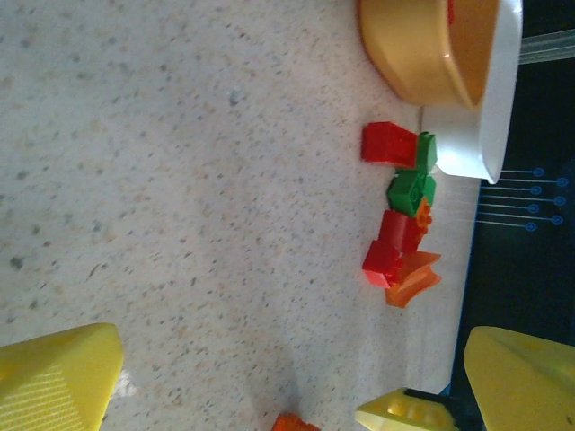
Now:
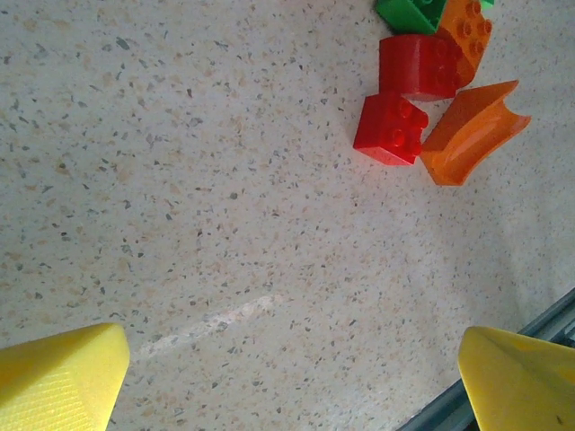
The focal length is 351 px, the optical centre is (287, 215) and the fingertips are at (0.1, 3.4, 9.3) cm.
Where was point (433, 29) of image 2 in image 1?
[414, 215]
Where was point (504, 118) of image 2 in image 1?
[429, 273]
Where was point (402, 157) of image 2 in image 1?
[388, 283]
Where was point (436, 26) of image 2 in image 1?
[415, 214]
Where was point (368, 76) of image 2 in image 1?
[376, 228]
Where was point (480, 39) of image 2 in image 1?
[426, 225]
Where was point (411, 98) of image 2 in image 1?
[398, 250]
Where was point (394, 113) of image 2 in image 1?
[391, 256]
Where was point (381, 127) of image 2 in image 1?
[386, 262]
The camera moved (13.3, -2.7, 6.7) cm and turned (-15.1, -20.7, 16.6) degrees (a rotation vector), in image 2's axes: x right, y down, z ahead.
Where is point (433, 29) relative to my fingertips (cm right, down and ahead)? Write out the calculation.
Match in image 1: (414, 215)
Lens distortion: small
Corrected for the turn = (414, 215) rotated by (15.1, 20.7, -16.6) degrees = (577, 38)
Disparity in x = 577 - 433 = 144 px
Pixels from centre = 577 - 287 = 290 px
Depth = (focal length · move right - pixels from centre · move ahead) / disparity = (351 · 13.3 - 290 · 6.7) / 144 = (4668.3 - 1943) / 144 = 2725.3 / 144 = 18.9 cm
Right of the camera ≈ 8.0 cm
Down from the camera ≈ -10.1 cm
Offset = (right, down, depth) - fingertips = (8.0, -10.1, 18.9) - (0.1, 3.4, 9.3) = (7.9, -13.5, 9.6) cm
Between the fingers? no
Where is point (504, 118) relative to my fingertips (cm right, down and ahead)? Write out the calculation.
Match in image 1: (429, 273)
Lens distortion: small
Corrected for the turn = (429, 273) rotated by (15.1, 20.7, -16.6) degrees = (612, 106)
Disparity in x = 612 - 504 = 108 px
Pixels from centre = 612 - 287 = 325 px
Depth = (focal length · move right - pixels from centre · move ahead) / disparity = (351 · 13.3 - 325 · 6.7) / 108 = (4668.3 - 2177.5) / 108 = 2490.8 / 108 = 23.1 cm
Right of the camera ≈ 14.5 cm
Down from the camera ≈ -6.5 cm
Offset = (right, down, depth) - fingertips = (14.5, -6.5, 23.1) - (0.1, 3.4, 9.3) = (14.4, -9.9, 13.8) cm
Between the fingers? no
